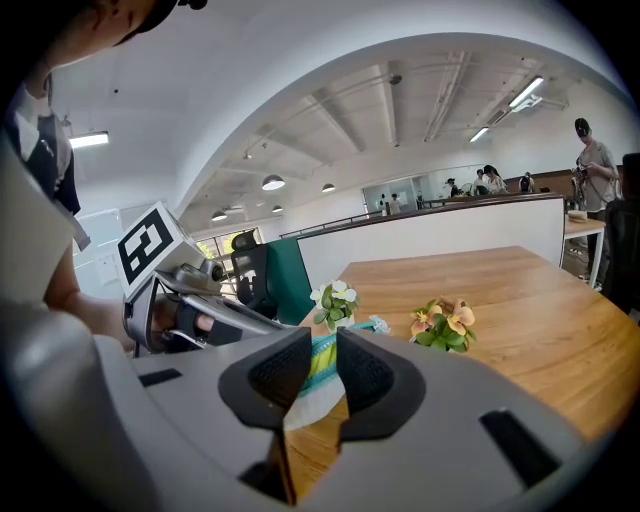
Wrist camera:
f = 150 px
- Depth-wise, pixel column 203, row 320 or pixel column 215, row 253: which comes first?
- Pixel column 203, row 320
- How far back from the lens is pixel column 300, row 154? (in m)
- 3.97m
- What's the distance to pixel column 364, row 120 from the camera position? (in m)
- 3.06m
